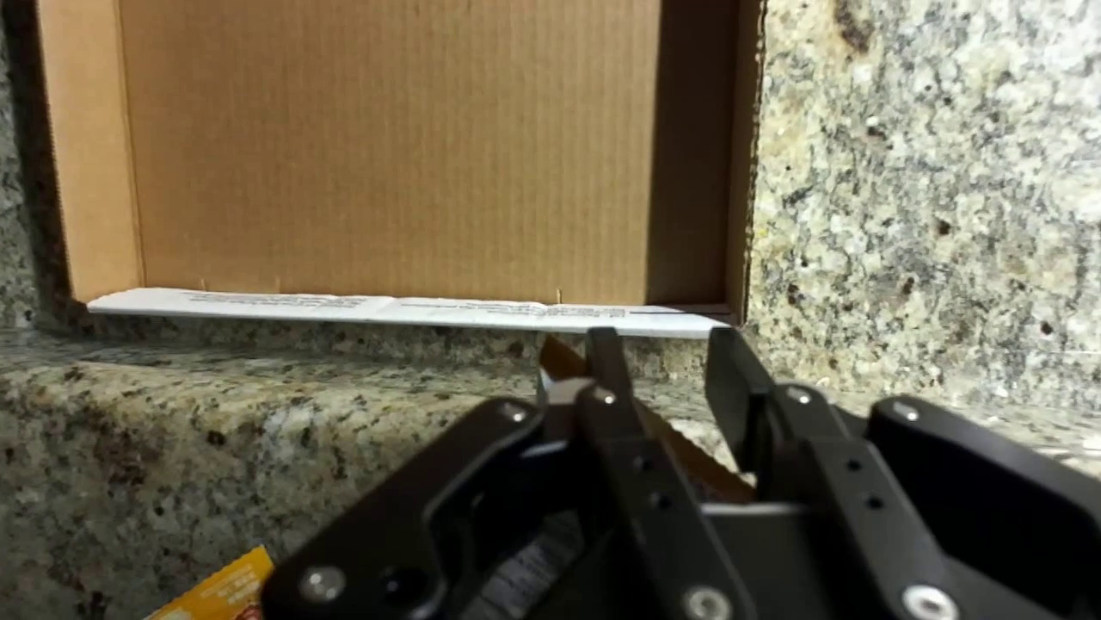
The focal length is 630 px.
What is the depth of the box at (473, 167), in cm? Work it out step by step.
Physical size ≈ 32.9 cm
Edge pixels: (56, 167), (753, 167)
Apparent size = 753 - 56 = 697 px
Distance = focal length · physical size / apparent size = 630 · 32.9 / 697 = 29.7 cm
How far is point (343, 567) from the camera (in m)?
0.083
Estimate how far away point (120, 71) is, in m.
0.332
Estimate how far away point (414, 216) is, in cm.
32.0
